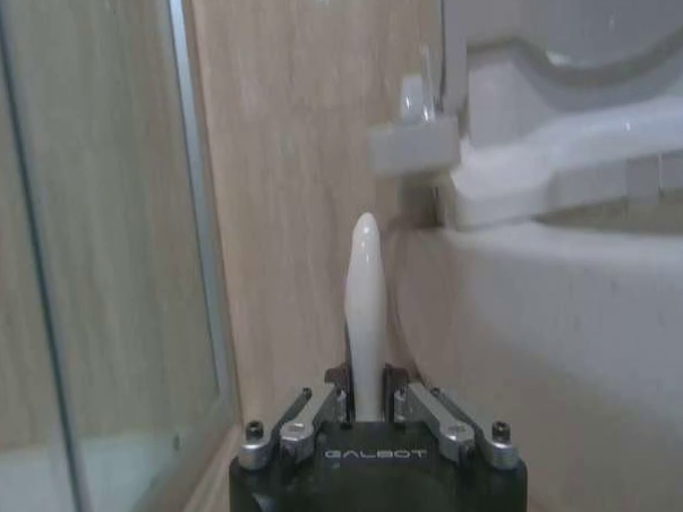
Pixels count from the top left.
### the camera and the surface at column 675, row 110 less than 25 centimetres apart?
no

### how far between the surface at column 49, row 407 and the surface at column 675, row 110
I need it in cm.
68.7 centimetres

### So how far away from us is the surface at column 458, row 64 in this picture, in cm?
39.2 centimetres

